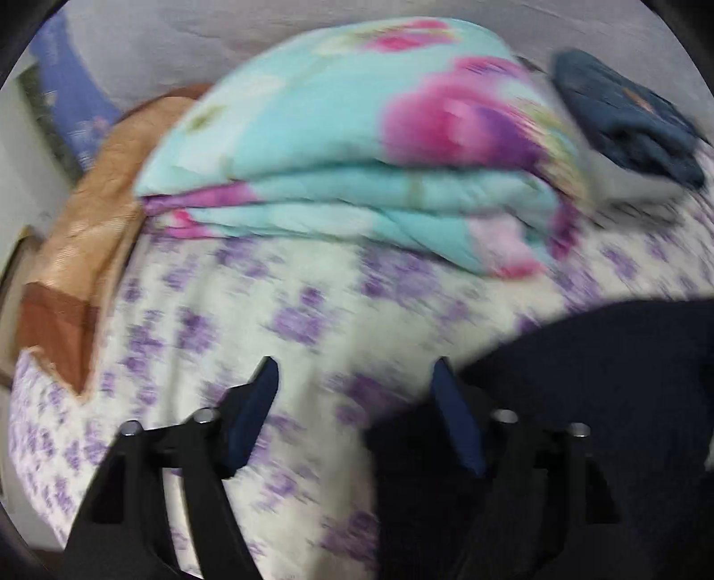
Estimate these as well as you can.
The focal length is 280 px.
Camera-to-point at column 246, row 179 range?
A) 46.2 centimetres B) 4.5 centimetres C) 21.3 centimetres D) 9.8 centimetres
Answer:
C
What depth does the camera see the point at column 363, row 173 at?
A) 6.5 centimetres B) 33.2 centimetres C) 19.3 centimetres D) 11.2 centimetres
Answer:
C
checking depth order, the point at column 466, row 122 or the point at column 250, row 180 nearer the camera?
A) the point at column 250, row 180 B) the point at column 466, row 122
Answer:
B
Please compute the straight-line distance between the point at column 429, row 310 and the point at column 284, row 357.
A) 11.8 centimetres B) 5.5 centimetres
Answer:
A
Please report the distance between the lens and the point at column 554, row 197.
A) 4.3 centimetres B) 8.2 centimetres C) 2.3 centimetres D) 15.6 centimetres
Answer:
D
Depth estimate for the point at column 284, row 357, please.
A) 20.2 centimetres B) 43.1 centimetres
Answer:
A
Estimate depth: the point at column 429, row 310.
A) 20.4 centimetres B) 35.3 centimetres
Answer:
A
